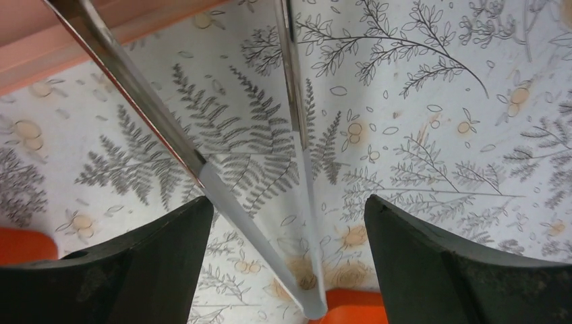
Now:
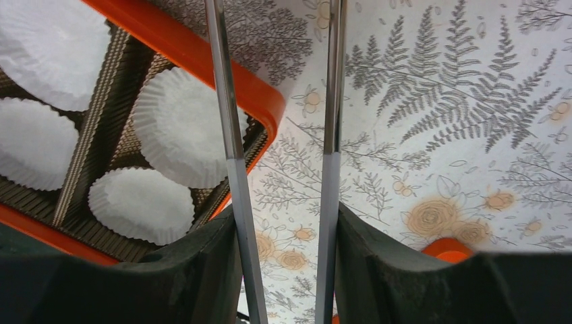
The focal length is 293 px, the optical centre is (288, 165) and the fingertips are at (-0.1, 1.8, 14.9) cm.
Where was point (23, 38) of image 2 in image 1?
out of view
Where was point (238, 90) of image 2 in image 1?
out of view
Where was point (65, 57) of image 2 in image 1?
out of view
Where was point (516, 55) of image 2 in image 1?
[272, 97]
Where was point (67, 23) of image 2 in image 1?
out of view
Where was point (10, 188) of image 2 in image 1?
out of view
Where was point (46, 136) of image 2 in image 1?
out of view
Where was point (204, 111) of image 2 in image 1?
out of view
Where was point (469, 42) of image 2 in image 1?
[214, 103]
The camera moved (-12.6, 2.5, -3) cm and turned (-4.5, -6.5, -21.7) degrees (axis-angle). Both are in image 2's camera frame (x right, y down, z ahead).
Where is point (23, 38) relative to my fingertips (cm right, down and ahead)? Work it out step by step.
Match in image 1: out of view, so can't triangulate
Depth by eye ≈ 20.9 cm
Right of the camera ≈ -19.1 cm
Down from the camera ≈ -9.2 cm
Offset = (right, down, depth) - fingertips = (-19.1, -9.2, 20.9) - (-0.1, 1.8, 14.9) = (-19.0, -11.0, 6.0) cm
Would the fingertips close on that exact spot? no
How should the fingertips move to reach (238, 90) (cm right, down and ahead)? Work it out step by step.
Match in image 1: out of view, so can't triangulate
Depth by eye ≈ 17.4 cm
Right of the camera = (x - centre x) · depth / focal length = (238 - 288) · 17.4 / 293 = -3.0 cm
Down from the camera = (y - centre y) · depth / focal length = (90 - 165) · 17.4 / 293 = -4.5 cm
Offset = (right, down, depth) - fingertips = (-3.0, -4.5, 17.4) - (-0.1, 1.8, 14.9) = (-2.9, -6.3, 2.5) cm
Would the fingertips close on that exact spot? no
